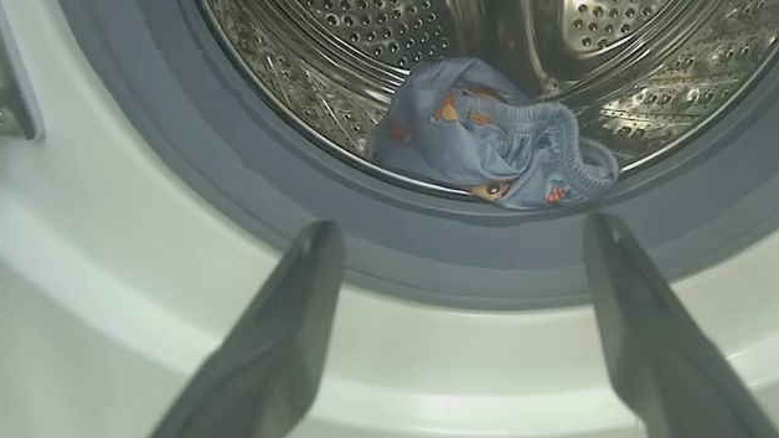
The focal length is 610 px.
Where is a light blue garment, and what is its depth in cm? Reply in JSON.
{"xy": [465, 137], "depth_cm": 33.9}
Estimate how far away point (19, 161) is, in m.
0.250
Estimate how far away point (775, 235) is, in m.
0.288
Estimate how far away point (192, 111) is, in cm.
24.2
